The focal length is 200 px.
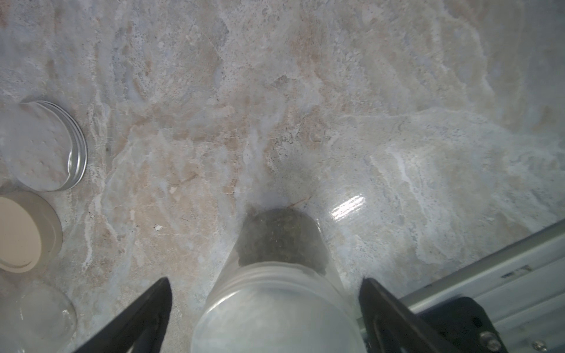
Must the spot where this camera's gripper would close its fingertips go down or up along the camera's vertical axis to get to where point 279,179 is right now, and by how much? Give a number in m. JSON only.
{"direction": "up", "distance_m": 0.048}

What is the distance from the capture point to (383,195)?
17.6cm

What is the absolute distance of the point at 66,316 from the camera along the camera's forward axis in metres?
0.24

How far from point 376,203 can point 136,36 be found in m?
0.26

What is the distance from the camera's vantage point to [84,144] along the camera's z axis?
19.9cm

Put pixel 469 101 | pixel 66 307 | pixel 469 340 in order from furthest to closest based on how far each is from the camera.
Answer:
pixel 66 307 > pixel 469 340 > pixel 469 101

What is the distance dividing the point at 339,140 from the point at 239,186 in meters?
0.10

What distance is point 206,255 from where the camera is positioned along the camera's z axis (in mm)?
205

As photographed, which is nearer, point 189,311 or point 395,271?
point 395,271

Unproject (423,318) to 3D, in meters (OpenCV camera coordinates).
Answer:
(0.144, 0.124, 0.185)

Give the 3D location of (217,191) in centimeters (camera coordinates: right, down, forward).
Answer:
(-5.2, 1.3, 19.2)

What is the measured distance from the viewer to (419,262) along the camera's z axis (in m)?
0.18

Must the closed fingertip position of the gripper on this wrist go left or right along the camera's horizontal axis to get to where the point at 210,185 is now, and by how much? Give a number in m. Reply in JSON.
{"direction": "left", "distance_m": 0.058}

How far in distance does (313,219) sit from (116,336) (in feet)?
0.50

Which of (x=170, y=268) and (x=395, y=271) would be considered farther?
(x=170, y=268)

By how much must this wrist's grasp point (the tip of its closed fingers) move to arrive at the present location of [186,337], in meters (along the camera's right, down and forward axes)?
(-0.095, 0.120, 0.129)

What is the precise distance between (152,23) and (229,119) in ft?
0.34

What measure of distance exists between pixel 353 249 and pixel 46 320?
1.230 ft

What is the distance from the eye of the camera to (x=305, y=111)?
17.2cm

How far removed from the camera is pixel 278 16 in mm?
163

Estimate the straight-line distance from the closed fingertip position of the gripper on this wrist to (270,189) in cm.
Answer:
9.9

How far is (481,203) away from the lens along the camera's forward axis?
0.17 m

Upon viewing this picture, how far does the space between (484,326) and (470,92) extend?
0.19 metres

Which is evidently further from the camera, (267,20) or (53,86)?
(53,86)

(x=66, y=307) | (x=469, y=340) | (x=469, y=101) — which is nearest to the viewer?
(x=469, y=101)

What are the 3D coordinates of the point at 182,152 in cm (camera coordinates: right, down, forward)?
(-8.4, -2.2, 19.0)

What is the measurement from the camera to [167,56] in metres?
0.18
